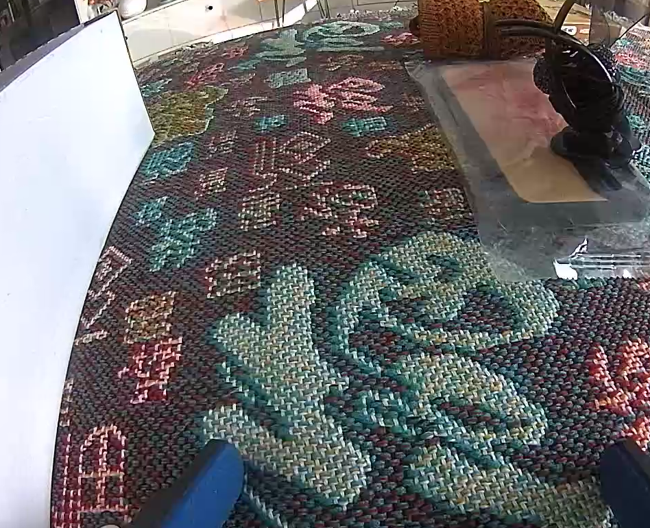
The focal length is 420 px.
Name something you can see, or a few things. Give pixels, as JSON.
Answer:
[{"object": "clear plastic package", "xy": [537, 160]}]

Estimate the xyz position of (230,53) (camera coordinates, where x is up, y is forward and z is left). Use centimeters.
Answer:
(22.0, 39.9, 10.8)

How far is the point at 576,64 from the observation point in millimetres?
136

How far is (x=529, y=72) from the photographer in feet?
0.795

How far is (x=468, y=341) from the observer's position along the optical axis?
126 millimetres

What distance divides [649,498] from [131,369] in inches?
6.46

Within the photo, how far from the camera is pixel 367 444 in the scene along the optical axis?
109 mm

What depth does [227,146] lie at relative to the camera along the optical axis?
244mm

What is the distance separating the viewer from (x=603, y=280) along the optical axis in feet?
0.435

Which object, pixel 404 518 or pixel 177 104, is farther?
pixel 177 104

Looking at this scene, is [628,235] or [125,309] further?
[125,309]

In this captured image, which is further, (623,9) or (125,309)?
(623,9)

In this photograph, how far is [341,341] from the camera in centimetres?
13.5

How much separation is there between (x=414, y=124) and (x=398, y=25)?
0.780ft

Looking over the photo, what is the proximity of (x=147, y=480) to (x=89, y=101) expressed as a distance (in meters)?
0.186

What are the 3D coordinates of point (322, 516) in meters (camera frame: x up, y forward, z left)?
(-0.065, 0.097, 0.003)

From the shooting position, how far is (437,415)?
11.1 centimetres

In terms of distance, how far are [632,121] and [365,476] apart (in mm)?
266
